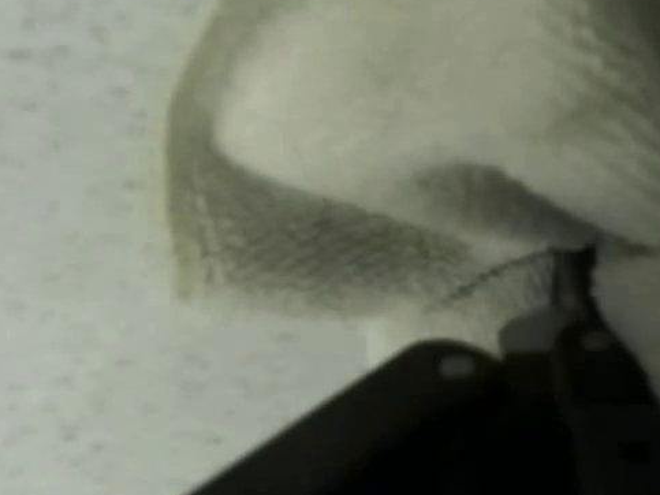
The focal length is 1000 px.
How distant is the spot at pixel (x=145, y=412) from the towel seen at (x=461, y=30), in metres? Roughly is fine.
Roughly 0.12 metres in a straight line.

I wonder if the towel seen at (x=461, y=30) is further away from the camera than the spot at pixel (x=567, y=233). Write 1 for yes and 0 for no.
0

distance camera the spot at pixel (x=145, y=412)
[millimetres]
I'd say 209 millimetres.

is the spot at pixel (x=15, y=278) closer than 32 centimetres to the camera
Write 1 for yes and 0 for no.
1

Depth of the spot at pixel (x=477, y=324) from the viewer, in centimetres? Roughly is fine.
Around 16 centimetres.

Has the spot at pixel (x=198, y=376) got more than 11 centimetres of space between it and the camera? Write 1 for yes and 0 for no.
1

